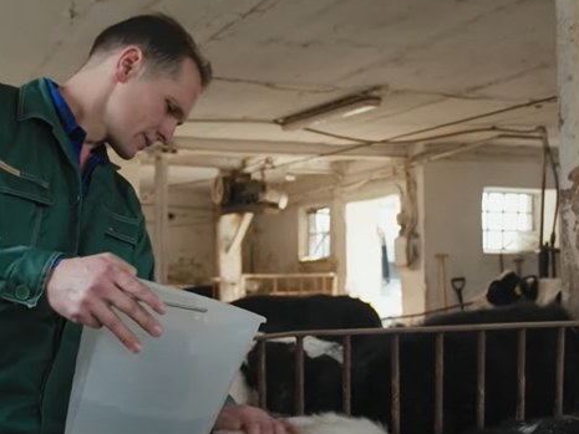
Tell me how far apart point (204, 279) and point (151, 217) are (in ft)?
10.2

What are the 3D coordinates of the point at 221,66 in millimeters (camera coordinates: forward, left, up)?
(5459, 457, 1005)

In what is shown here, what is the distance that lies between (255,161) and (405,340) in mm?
6967

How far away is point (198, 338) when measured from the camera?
1255 mm

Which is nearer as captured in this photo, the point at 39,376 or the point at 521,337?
the point at 39,376

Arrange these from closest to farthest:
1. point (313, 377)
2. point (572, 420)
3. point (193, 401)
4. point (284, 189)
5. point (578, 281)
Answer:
point (193, 401) < point (572, 420) < point (578, 281) < point (313, 377) < point (284, 189)

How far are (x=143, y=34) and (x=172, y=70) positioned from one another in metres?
0.09

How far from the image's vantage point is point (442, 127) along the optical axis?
8.35 metres

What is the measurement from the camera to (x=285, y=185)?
1258cm

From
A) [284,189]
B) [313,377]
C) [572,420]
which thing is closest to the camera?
[572,420]

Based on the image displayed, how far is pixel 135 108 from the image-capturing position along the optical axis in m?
1.54

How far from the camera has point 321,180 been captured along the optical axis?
459 inches

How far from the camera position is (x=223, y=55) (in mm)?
5177

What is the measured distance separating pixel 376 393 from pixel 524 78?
137 inches

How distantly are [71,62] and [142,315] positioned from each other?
176 inches

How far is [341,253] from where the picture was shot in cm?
1113

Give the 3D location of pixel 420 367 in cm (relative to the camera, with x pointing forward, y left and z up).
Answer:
(350, -55, -63)

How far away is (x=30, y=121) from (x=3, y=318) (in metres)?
0.38

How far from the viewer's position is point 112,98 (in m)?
1.55

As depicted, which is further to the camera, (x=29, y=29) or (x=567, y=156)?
(x=29, y=29)

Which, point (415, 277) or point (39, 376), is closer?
point (39, 376)

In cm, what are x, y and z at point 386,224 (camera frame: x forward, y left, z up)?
(1145, -133, -10)

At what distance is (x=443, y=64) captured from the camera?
5.61 metres
